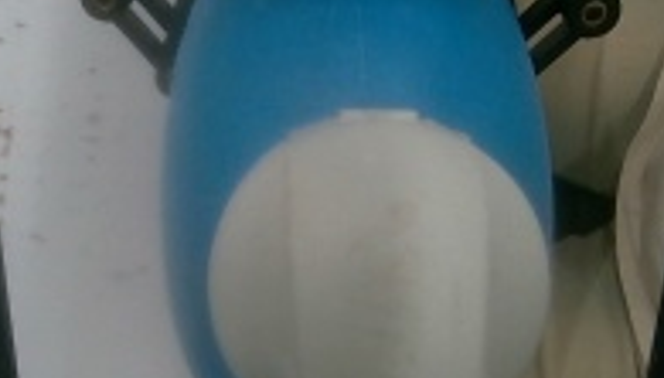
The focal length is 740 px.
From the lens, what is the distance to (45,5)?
350mm

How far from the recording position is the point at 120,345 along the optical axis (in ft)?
1.149

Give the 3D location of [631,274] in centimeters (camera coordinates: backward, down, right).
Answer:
(-48.2, 5.4, 18.5)

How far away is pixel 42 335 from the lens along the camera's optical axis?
0.348 metres

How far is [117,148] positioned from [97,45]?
0.166 ft

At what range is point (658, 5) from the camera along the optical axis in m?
0.477

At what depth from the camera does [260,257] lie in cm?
7.6

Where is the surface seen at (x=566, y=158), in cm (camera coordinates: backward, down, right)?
(-53.8, -2.1, 16.2)

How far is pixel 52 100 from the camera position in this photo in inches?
13.78

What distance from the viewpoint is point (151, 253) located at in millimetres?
353

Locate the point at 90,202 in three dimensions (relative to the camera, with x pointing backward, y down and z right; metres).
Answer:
(-0.350, 0.007, -0.118)

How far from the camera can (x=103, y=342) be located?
1.148 ft

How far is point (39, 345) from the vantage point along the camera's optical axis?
348 millimetres
